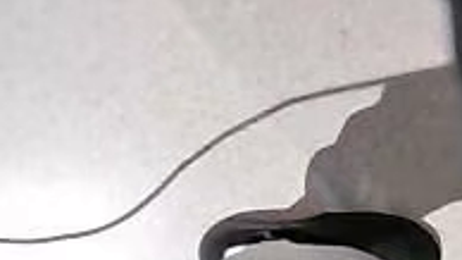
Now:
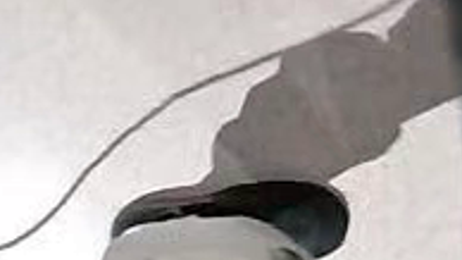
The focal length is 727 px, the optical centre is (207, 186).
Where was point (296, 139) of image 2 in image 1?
[391, 171]
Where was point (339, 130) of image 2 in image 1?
[436, 165]
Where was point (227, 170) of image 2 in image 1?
[318, 196]
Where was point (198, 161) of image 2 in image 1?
[292, 185]
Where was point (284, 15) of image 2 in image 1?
[390, 45]
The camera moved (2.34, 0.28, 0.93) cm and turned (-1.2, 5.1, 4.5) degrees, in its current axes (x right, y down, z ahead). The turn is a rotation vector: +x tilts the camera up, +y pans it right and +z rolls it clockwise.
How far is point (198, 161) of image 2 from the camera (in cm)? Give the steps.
Same point in image 1: (292, 185)
Lens distortion: small
Corrected for the turn = (292, 185) rotated by (1.2, -5.1, -4.5) degrees = (226, 166)
Disparity in x = 226 - 198 = 28 px
Pixels from centre = 226 - 207 = 19 px
Depth = (focal length * move right - pixels from centre * move ahead) / disparity = (727 * 2.34 - 19 * 0.93) / 28 = (1701.18 - 17.67) / 28 = 1683.51 / 28 = 60.1 cm
